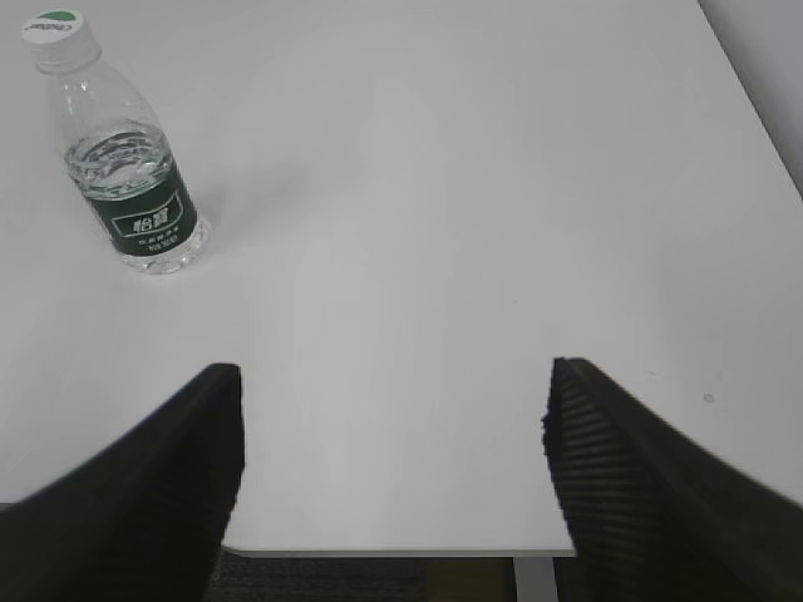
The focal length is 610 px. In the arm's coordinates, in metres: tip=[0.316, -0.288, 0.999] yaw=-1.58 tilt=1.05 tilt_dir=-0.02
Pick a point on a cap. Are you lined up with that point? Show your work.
Cap: pixel (57, 30)
Spot straight below the gripper: (389, 600)
Offset right in the picture ≈ -0.164 m
Offset up in the picture ≈ 0.233 m
Picture right, in the arm's axes = (cos(yaw), sin(yaw)) = (cos(-1.58), sin(-1.58)) = (-0.009, -1.000)
Picture up, in the arm's axes = (-sin(yaw), cos(yaw)) = (1.000, -0.009)
Move = offset right × picture right + offset up × picture up = -0.164 × (-0.009, -1.000) + 0.233 × (1.000, -0.009) = (0.234, 0.162) m
Target = tip + move = (0.316, -0.288) + (0.234, 0.162) = (0.550, -0.126) m
Distance to move = √(0.234² + 0.162²) = 0.285 m
Lined up (within 0.02 m)? 0.285 ≥ 0.02, so no
